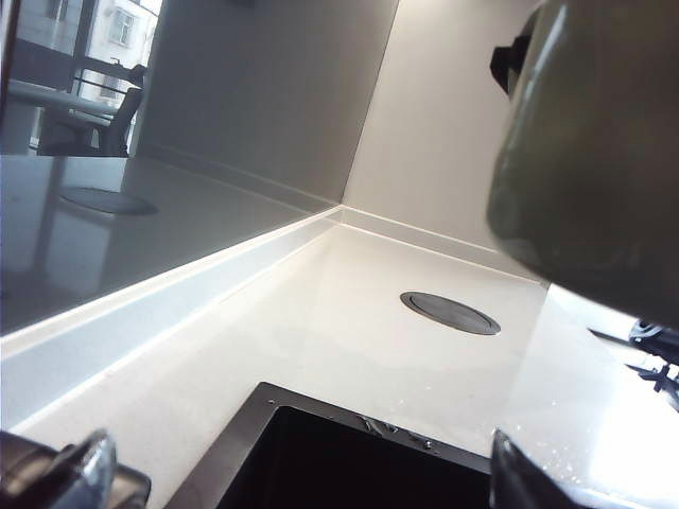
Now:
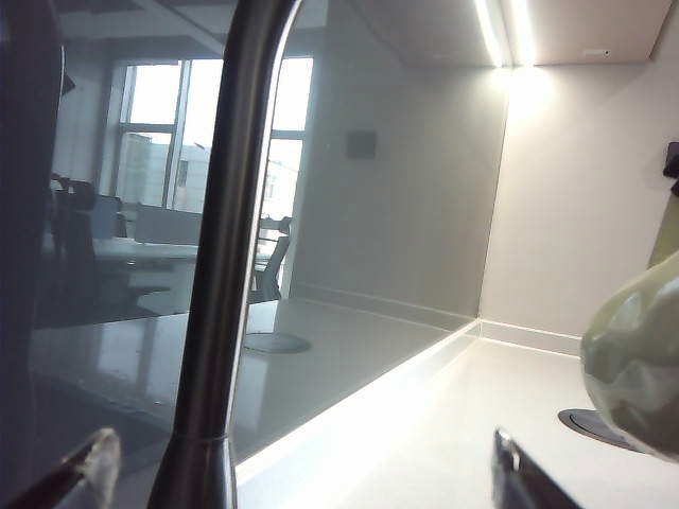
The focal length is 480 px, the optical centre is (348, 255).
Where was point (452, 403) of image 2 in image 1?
[304, 282]
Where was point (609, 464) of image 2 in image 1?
[438, 342]
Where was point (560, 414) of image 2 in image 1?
[402, 295]
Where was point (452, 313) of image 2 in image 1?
[315, 196]
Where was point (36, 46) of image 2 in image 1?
out of view
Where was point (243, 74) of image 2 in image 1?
out of view
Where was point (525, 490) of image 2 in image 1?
on the gripper
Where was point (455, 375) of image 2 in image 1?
[312, 257]
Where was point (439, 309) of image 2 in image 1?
[304, 188]
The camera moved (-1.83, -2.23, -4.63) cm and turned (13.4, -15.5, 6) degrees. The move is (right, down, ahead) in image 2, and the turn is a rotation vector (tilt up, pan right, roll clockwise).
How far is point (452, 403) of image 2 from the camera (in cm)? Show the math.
In image 1: (304, 282)
Lens distortion: small
With the camera's turn undone = (304, 282) rotated by (-13.4, 15.5, -6) degrees = (446, 398)
Disparity in x = 446 − 452 = -6 px, too small to triangulate
Depth ≈ 75.3 cm
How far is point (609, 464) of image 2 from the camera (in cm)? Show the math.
In image 1: (438, 342)
Lens distortion: small
With the camera's turn undone = (438, 342) rotated by (-13.4, 15.5, -6) degrees = (614, 462)
Disparity in x = 614 − 609 = 5 px, too small to triangulate
Depth ≈ 58.9 cm
